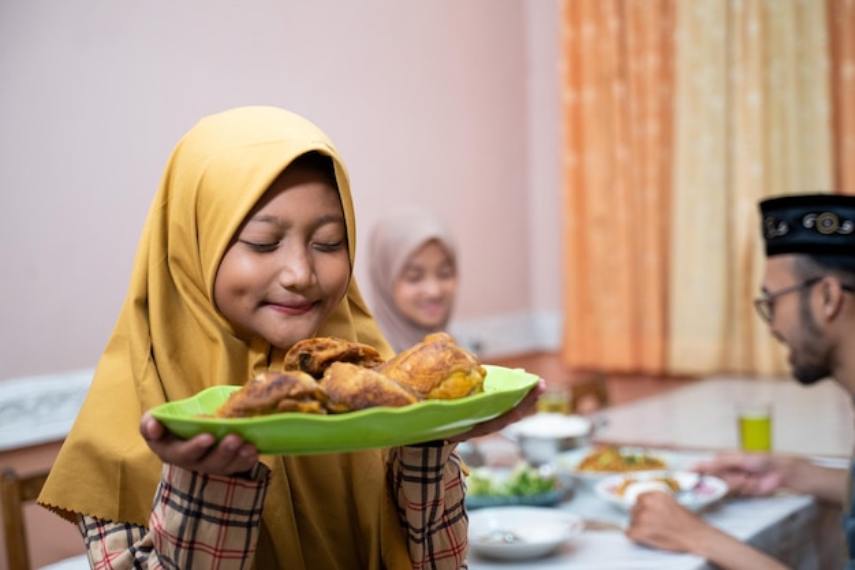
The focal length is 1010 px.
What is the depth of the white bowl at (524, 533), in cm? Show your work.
Edges: (468, 530), (580, 530)
True size ≈ 21.7 cm
Apparent size = 580 - 468 = 112 px
Depth = focal length · true size / apparent size = 1010 · 21.7 / 112 = 195.7 cm
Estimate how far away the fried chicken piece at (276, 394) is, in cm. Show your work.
Edges: (214, 414), (325, 408)
True size ≈ 10.5 cm
Apparent size = √((325 - 214)² + (414 - 408)²) = 111 px
Depth = focal length · true size / apparent size = 1010 · 10.5 / 111 = 95.5 cm
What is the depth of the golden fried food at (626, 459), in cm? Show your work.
Edges: (576, 466), (666, 466)
True size ≈ 21.9 cm
Apparent size = 666 - 576 = 90 px
Depth = focal length · true size / apparent size = 1010 · 21.9 / 90 = 245.8 cm
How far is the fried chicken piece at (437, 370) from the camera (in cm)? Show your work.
Edges: (376, 370), (484, 370)
True size ≈ 11.4 cm
Apparent size = 484 - 376 = 108 px
Depth = focal length · true size / apparent size = 1010 · 11.4 / 108 = 106.6 cm
